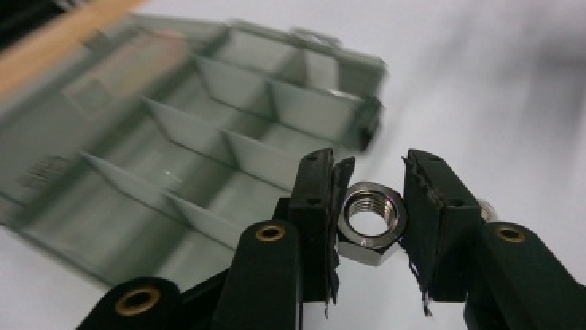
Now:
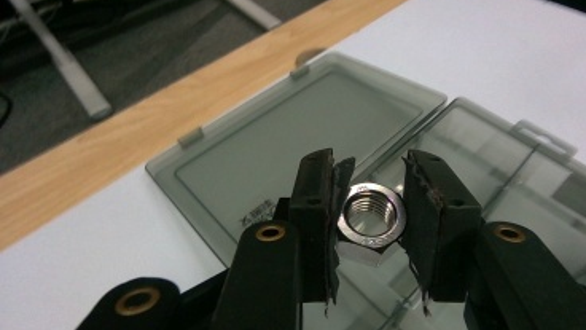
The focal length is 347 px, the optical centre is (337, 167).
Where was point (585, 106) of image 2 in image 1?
[370, 13]
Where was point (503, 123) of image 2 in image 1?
[277, 33]
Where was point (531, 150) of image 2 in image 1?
[299, 49]
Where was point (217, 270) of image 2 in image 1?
[6, 240]
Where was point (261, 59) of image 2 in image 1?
[62, 41]
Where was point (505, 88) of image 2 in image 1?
[301, 13]
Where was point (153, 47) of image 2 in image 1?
out of view
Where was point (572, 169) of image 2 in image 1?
[335, 55]
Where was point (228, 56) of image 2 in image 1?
[21, 45]
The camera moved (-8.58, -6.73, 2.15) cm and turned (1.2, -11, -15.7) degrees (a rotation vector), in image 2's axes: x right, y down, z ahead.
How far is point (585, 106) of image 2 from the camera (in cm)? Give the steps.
Match in image 1: (370, 13)
Lens distortion: small
With the camera's turn undone = (370, 13) rotated by (-1.2, 11, 15.7) degrees = (480, 39)
Disparity in x = 480 - 585 = -105 px
Pixels from centre = 480 - 337 = 143 px
Depth = (focal length * move right - pixels from centre * move ahead) / disparity = (347 * (-8.58) - 143 * 2.15) / (-105) = (-2977.26 - 307.45) / (-105) = -3284.71 / (-105) = 31.3 cm
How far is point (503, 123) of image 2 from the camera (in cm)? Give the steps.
Match in image 1: (277, 33)
Lens distortion: small
With the camera's turn undone = (277, 33) rotated by (-1.2, 11, 15.7) degrees = (380, 40)
Disparity in x = 380 - 503 = -123 px
Pixels from centre = 380 - 337 = 43 px
Depth = (focal length * move right - pixels from centre * move ahead) / disparity = (347 * (-8.58) - 43 * 2.15) / (-123) = (-2977.26 - 92.45) / (-123) = -3069.71 / (-123) = 25.0 cm
